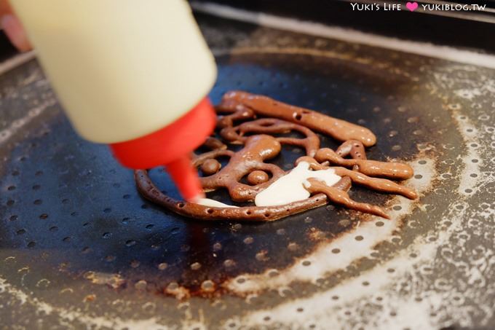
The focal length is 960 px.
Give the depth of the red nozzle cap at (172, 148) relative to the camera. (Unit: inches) 16.5 inches
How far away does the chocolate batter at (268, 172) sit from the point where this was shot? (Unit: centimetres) 54.0 centimetres
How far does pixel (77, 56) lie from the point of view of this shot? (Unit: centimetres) 40.0 centimetres
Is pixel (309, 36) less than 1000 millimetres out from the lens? yes
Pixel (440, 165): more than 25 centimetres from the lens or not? yes
